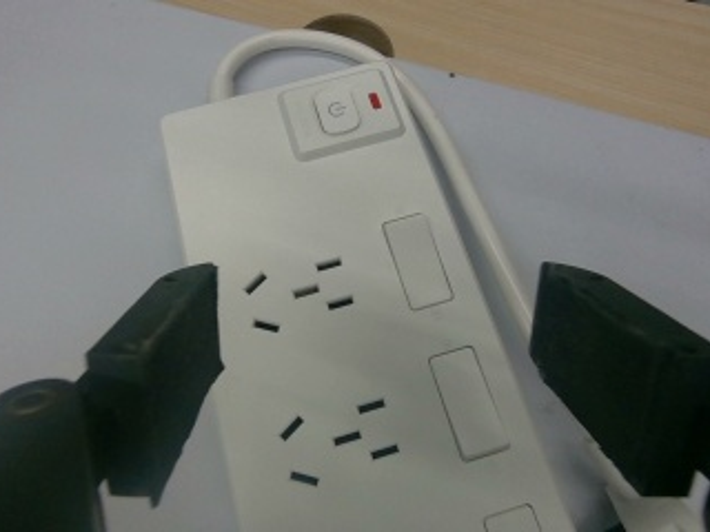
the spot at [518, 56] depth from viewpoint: 0.234 m
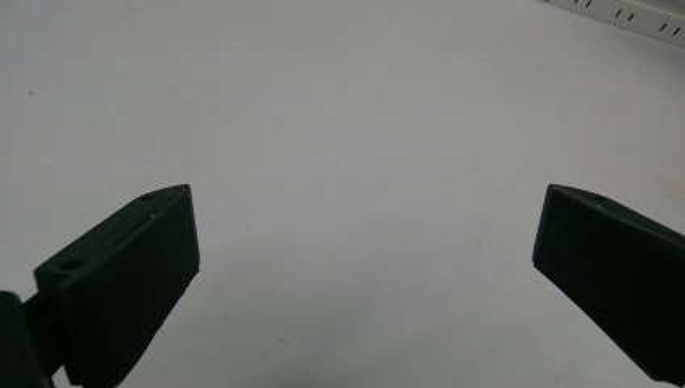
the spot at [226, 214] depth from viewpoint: 0.166 m
